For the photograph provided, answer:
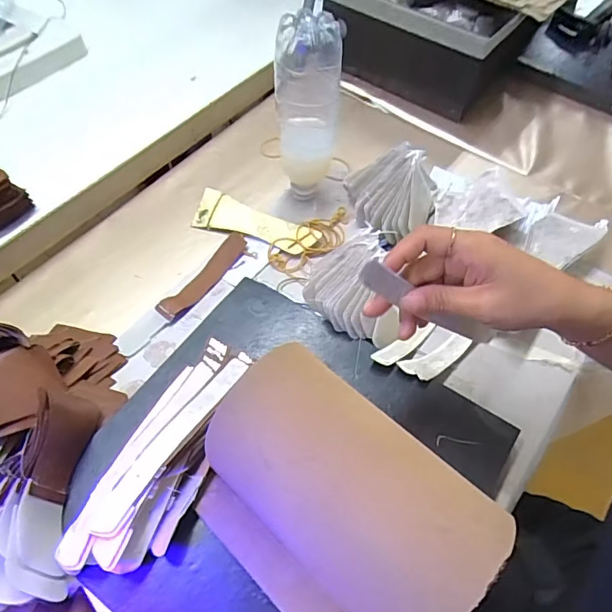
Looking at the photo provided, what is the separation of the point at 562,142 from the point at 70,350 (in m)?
0.677

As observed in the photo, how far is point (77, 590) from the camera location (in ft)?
1.172

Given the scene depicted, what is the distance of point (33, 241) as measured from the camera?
54.7 cm

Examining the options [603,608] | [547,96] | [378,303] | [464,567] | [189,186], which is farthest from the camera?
[547,96]

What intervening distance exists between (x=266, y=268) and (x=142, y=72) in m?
1.050

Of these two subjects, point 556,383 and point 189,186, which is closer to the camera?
point 556,383

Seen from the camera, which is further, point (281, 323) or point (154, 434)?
point (281, 323)

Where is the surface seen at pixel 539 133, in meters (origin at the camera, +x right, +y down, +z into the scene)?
(0.325, -0.238, 0.696)

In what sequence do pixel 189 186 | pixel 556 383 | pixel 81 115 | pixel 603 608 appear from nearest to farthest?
pixel 603 608 → pixel 556 383 → pixel 189 186 → pixel 81 115

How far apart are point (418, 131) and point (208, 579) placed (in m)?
0.613

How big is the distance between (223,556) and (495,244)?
0.304 m

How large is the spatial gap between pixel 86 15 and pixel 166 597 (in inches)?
50.38

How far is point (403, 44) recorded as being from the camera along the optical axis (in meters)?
0.671

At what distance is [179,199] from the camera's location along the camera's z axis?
591 millimetres

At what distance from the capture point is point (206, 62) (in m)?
1.231

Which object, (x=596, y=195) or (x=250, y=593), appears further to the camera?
(x=596, y=195)

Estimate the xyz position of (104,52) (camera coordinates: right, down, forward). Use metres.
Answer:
(-0.515, -0.644, 1.262)

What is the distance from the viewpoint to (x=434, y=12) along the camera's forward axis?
2.327ft

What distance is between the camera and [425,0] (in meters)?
0.742

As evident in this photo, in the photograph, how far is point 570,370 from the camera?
481 mm

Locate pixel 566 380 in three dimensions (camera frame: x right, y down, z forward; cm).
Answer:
(25.6, 7.4, 47.6)

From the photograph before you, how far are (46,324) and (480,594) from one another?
0.454m

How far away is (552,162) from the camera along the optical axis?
2.175 feet
